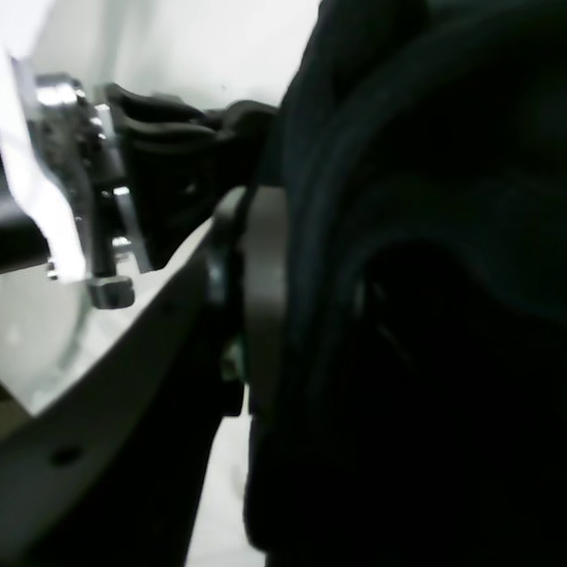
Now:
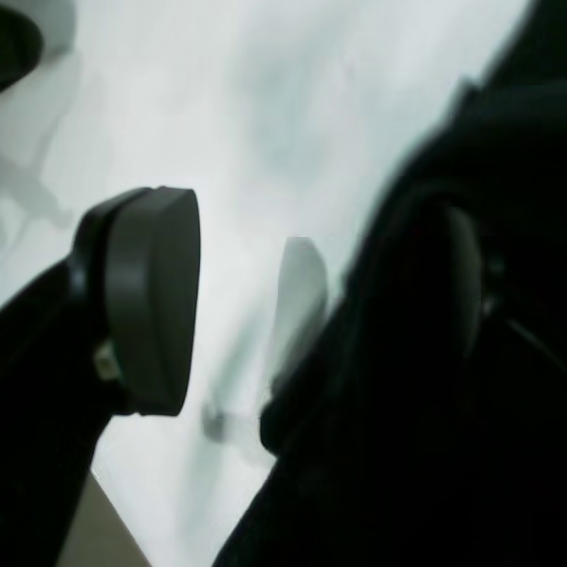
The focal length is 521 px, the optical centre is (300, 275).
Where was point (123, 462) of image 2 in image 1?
hidden
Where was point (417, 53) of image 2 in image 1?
[264, 64]
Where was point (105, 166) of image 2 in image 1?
hidden
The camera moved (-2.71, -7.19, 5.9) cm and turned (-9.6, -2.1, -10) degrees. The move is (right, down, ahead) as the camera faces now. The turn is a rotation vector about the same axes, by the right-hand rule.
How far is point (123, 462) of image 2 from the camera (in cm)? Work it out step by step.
Match in image 1: hidden, so can't triangulate
Depth by eye ≈ 26.6 cm
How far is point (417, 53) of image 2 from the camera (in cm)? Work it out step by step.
Match in image 1: (264, 64)
Lens distortion: small
With the camera's turn undone = (264, 64) rotated by (9.6, 2.1, 10) degrees = (329, -47)
Shift in y = -47 - 53 = -100 px
Pixels from centre = -47 - 275 = -322 px
Depth = (focal length · move down - pixels from centre · move ahead) / shift = (521 · (-7.19) - (-322) · 5.9) / (-100) = (-3745.99 - (-1899.8)) / (-100) = -1846.19 / (-100) = 18.5 cm
